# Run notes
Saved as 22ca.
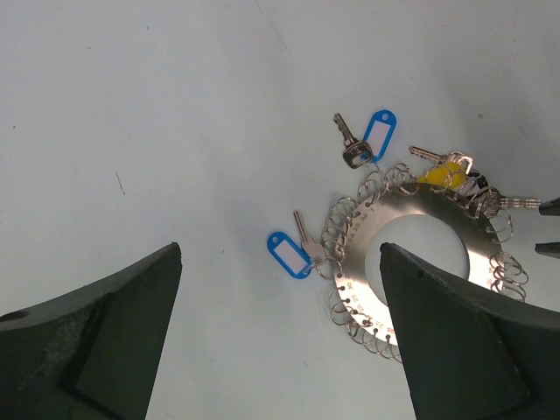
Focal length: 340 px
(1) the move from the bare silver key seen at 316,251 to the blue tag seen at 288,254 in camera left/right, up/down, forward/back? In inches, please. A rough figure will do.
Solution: 1 inch left; 0 inches down; 0 inches forward
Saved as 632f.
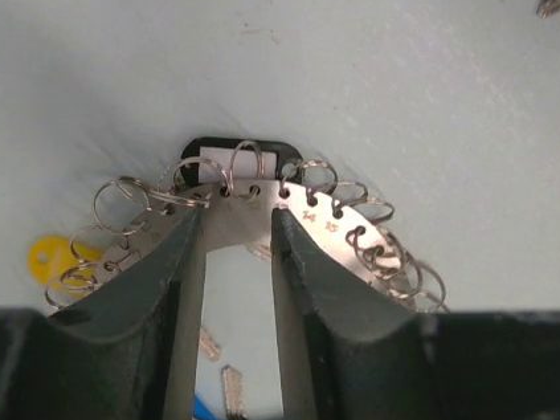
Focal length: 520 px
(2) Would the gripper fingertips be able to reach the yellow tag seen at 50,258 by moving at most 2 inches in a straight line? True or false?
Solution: False
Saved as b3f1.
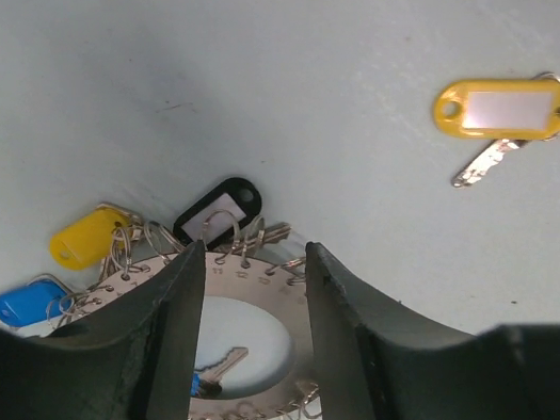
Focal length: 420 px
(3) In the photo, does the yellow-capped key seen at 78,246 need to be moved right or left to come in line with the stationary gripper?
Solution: Right
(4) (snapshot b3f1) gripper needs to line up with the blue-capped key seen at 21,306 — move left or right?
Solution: Left
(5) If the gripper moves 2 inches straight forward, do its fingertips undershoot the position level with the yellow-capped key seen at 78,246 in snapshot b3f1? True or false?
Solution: False
